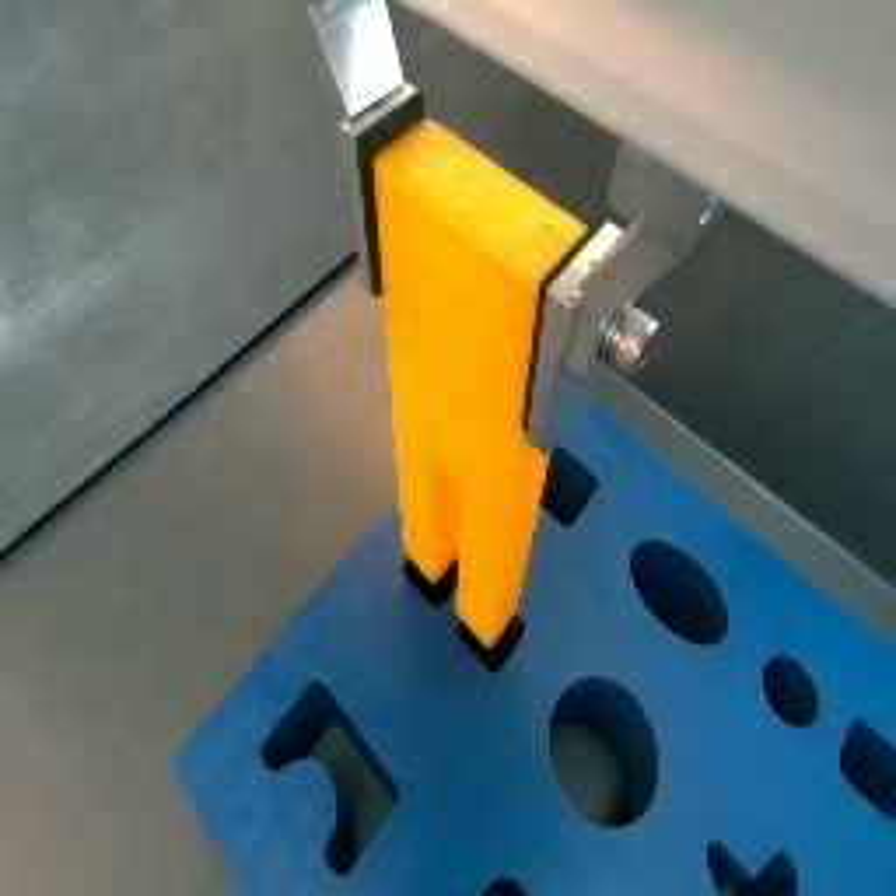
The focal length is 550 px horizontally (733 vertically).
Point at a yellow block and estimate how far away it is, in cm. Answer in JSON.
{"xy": [467, 386], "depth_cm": 14.4}
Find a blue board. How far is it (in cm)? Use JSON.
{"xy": [386, 719], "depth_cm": 21.8}
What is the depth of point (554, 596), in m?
0.24
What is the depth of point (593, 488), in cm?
27.5
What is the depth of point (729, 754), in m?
0.21
